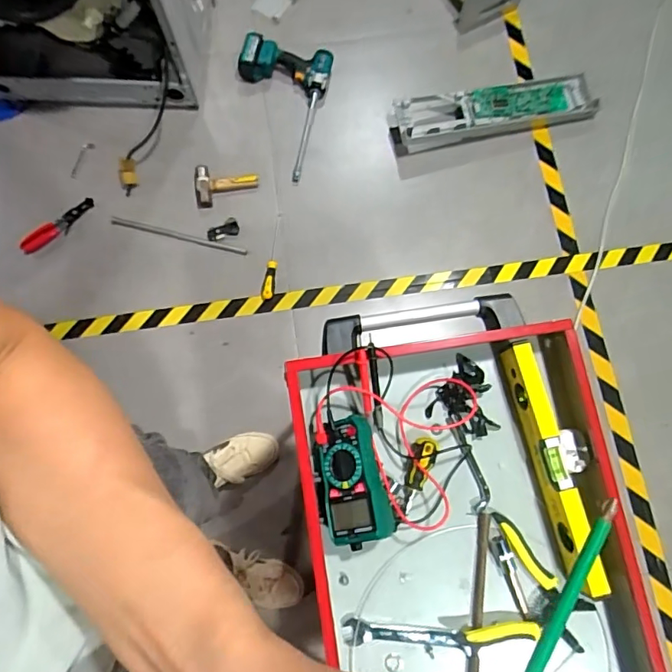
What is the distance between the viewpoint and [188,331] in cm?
131.7

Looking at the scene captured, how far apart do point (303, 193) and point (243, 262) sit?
0.26m

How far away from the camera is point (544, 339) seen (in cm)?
65.7

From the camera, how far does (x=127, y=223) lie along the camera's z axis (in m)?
1.36

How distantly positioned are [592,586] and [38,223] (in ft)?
4.72

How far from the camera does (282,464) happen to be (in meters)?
1.25

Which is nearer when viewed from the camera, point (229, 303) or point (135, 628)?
point (135, 628)

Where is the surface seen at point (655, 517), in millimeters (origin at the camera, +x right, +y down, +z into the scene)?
(779, 443, 1235)

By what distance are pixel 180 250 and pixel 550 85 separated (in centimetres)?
113.2

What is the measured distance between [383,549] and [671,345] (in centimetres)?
110.7

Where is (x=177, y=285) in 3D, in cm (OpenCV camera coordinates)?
(-41.9, -13.5, 134.5)

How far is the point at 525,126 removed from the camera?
4.566 ft

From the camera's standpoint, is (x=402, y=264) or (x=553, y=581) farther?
(x=402, y=264)

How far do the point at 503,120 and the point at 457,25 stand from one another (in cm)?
36.4

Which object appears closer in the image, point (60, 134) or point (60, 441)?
point (60, 441)

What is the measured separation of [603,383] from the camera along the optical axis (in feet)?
4.26

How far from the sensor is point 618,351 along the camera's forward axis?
1330 millimetres

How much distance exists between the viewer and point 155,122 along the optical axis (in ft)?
4.51

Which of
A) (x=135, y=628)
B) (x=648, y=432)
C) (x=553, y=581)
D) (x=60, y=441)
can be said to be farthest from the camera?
(x=648, y=432)

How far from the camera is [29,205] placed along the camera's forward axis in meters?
1.34

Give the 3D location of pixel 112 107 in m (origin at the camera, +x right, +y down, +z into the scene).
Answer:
(-0.621, -0.636, 1.411)

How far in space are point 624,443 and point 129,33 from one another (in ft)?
5.37

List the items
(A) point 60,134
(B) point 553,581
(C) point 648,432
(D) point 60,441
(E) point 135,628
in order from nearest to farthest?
(E) point 135,628, (D) point 60,441, (B) point 553,581, (C) point 648,432, (A) point 60,134
